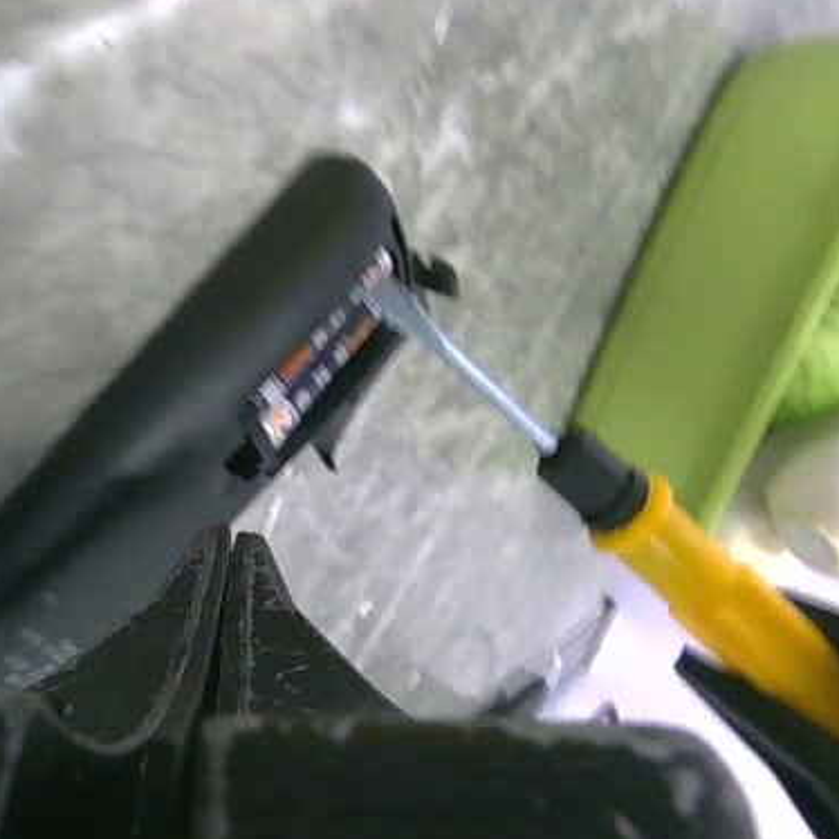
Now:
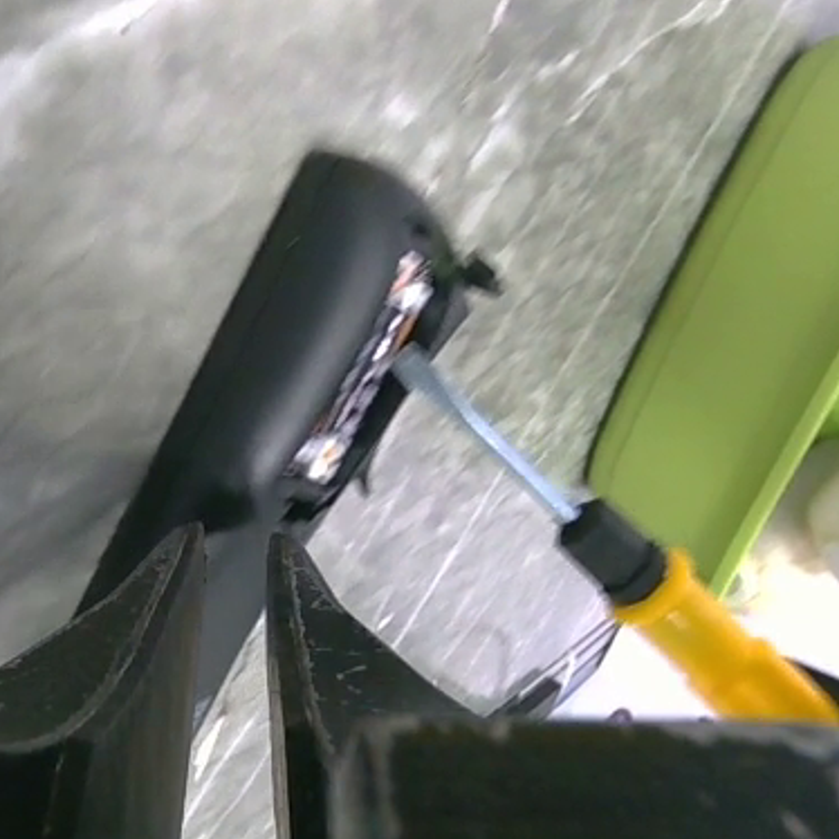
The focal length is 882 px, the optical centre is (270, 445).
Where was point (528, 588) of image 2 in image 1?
[508, 583]
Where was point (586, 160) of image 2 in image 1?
[535, 162]
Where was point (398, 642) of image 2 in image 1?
[379, 632]
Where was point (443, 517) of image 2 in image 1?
[417, 505]
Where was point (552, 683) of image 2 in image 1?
[538, 680]
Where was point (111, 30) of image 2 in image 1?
[90, 44]
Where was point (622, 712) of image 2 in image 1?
[611, 711]
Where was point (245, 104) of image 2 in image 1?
[211, 109]
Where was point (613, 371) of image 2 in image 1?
[577, 368]
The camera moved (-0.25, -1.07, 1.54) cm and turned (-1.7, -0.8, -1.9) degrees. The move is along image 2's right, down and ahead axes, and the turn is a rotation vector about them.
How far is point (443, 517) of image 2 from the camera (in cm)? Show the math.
Match in image 1: (417, 505)
Lens distortion: small
With the camera's turn undone = (417, 505) rotated by (1.7, 0.8, 1.9) degrees = (428, 484)
Disparity in y = 484 − 517 = -33 px
Pixels from centre = 484 − 445 = 39 px
Depth = (focal length × move down − pixels from centre × move ahead) ÷ disparity = (882 × (-1.07) − 39 × 1.54) ÷ (-33) = (-943.74 − 60.06) ÷ (-33) = -1003.8 ÷ (-33) = 30.4 cm
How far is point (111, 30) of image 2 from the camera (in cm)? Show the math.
Match in image 1: (90, 44)
Lens distortion: small
With the camera's turn undone = (90, 44) rotated by (1.7, 0.8, 1.9) degrees = (114, 7)
Disparity in y = 7 − 30 = -23 px
Pixels from centre = 7 − 445 = -438 px
Depth = (focal length × move down − pixels from centre × move ahead) ÷ disparity = (882 × (-1.07) − (-438) × 1.54) ÷ (-23) = (-943.74 − (-674.52)) ÷ (-23) = -269.22 ÷ (-23) = 11.7 cm
